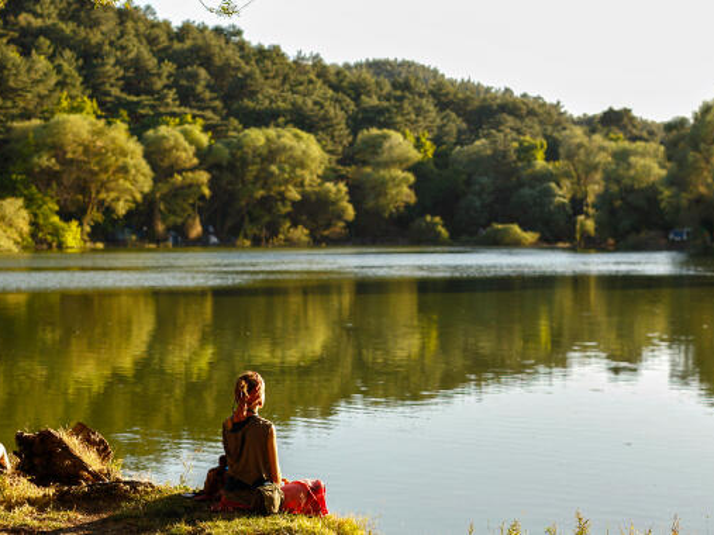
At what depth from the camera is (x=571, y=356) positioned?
19.3m

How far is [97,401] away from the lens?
1398 cm

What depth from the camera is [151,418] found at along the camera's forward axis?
12.8m

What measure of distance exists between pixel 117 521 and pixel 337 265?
53573 millimetres

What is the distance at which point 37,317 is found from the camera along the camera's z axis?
86.0 ft

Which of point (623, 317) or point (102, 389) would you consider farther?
point (623, 317)

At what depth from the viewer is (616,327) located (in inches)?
969

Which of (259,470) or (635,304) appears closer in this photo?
(259,470)

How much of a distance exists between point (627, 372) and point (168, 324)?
11.8m

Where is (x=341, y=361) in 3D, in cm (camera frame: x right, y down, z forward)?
(-28, 167, 1847)

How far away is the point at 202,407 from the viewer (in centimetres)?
1372

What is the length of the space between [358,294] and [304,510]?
92.1 ft

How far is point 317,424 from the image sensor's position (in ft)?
41.1

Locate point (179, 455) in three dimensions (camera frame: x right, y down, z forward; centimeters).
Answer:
(-185, 196, 1078)

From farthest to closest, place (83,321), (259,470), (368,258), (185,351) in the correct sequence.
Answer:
(368,258), (83,321), (185,351), (259,470)

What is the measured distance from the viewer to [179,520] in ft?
23.0

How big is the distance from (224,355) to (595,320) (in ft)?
36.8

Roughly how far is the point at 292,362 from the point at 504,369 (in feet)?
12.2

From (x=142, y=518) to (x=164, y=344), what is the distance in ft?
46.0

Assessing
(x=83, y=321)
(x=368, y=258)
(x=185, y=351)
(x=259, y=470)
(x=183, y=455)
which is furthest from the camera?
(x=368, y=258)

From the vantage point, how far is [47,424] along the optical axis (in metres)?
12.3

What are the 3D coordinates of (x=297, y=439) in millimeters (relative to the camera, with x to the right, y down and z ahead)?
(-667, 1942, 11637)
